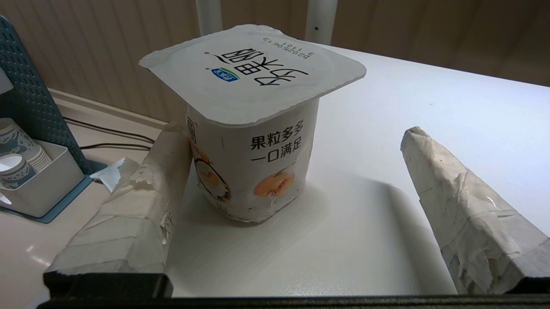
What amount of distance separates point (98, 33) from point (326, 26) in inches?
28.19

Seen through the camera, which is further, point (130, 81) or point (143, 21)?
point (130, 81)

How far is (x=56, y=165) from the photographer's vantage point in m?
0.650

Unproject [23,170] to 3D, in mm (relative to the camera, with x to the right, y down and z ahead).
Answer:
(-546, 31, 593)

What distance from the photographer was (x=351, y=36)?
0.539 m

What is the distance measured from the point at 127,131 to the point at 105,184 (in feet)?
0.754

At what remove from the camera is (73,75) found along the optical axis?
0.918 meters

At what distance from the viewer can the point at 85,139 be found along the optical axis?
2.796 ft

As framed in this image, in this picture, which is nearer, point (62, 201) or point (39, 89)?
point (39, 89)

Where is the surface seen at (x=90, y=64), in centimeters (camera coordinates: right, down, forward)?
(-57.1, -28.1, 84.7)

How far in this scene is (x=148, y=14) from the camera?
660 mm

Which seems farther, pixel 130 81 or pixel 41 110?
pixel 130 81

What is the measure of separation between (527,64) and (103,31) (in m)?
0.956

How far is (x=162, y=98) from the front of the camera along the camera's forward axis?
834mm

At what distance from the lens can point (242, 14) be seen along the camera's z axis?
579mm

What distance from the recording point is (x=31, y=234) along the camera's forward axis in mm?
617

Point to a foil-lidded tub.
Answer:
[253,129]

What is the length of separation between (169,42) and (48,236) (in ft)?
1.742
